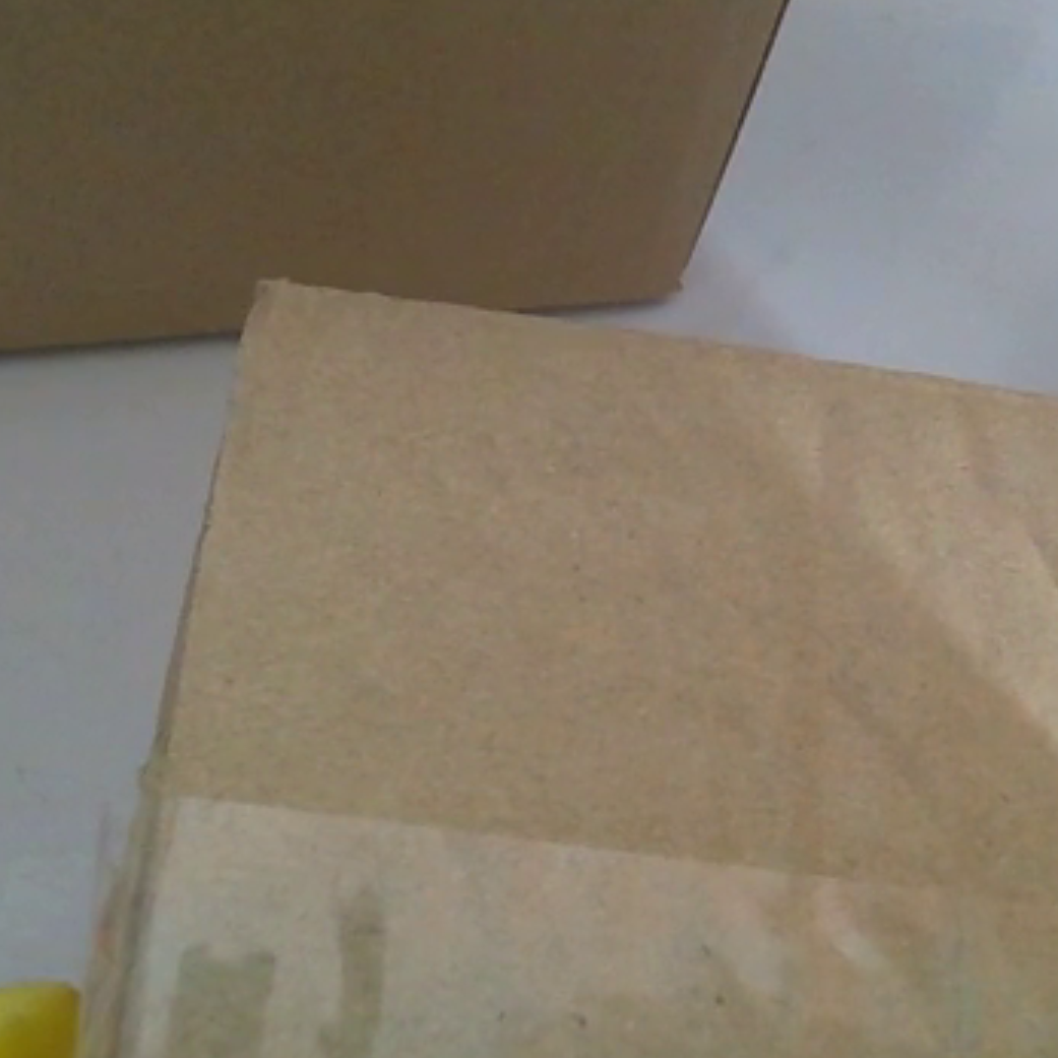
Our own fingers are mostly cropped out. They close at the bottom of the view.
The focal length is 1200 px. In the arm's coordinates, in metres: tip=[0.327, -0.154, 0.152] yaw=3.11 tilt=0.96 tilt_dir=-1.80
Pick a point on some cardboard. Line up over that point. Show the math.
Cardboard: pixel (10, 108)
Going straight down, the gripper lands at: (686, 1042)
Error right in the picture ≈ -0.097 m
Error up in the picture ≈ 0.152 m
Picture right, in the arm's axes = (cos(yaw), sin(yaw)) = (cos(3.11), sin(3.11)) = (-1.000, 0.032)
Picture up, in the arm's axes = (-sin(yaw), cos(yaw)) = (-0.032, -1.000)
Move = error right × picture right + error up × picture up = -0.097 × (-1.000, 0.032) + 0.152 × (-0.032, -1.000) = (0.092, -0.155) m
Goal = tip + move = (0.327, -0.154) + (0.092, -0.155) = (0.419, -0.309) m
Length of the move = √(0.092² + (-0.155)²) = 0.180 m
Lined up before moving (within 0.02 m)? 0.180 ≥ 0.02, so no
